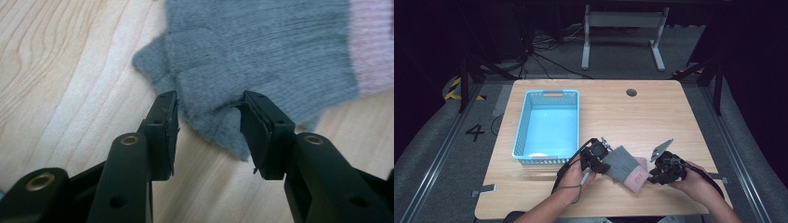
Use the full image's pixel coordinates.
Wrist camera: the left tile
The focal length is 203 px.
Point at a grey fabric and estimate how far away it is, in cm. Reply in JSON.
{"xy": [260, 51], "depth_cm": 11.1}
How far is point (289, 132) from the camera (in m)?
0.073
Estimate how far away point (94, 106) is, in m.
0.124
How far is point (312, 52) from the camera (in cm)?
11.6
